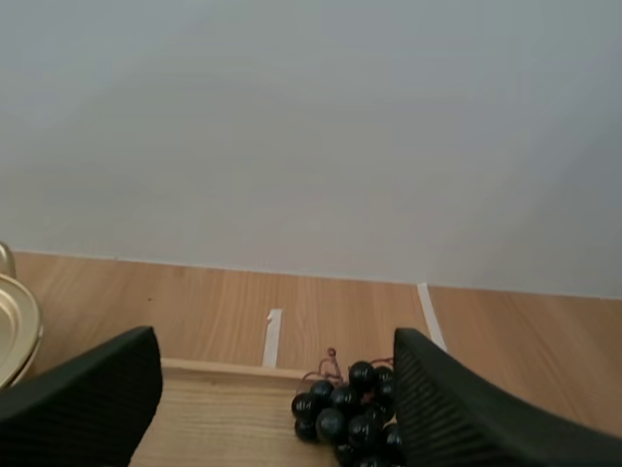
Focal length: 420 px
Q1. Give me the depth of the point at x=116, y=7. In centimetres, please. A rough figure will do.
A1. That's 34 cm.

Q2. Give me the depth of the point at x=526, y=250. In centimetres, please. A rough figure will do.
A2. That's 46 cm.

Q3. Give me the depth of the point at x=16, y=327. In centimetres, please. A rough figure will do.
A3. That's 30 cm.

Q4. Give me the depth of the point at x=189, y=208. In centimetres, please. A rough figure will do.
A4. That's 44 cm.

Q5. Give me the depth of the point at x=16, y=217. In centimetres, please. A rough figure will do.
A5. That's 45 cm.

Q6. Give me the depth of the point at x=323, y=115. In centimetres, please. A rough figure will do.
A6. That's 38 cm.

